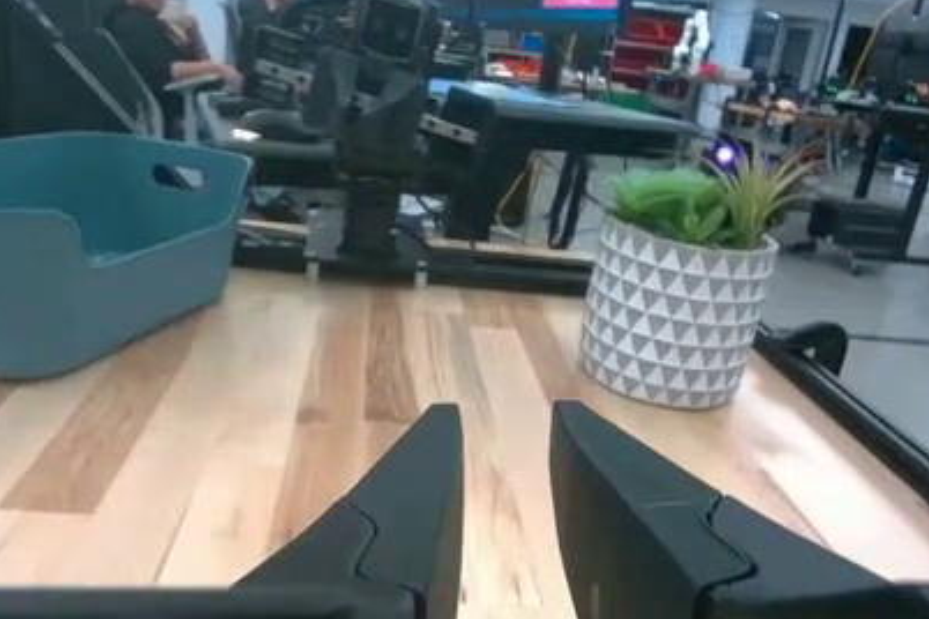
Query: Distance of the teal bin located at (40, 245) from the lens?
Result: Its depth is about 17.4 inches.
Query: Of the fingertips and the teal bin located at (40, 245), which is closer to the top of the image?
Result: The teal bin located at (40, 245) is closer to the top edge than the fingertips.
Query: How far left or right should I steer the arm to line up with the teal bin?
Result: About 9.7 inches left.
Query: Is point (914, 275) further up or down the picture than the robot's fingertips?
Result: Point (914, 275) is further up in the picture.
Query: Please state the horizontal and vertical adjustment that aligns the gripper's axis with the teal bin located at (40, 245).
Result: Shift 9.7 inches left and 2.7 inches down.
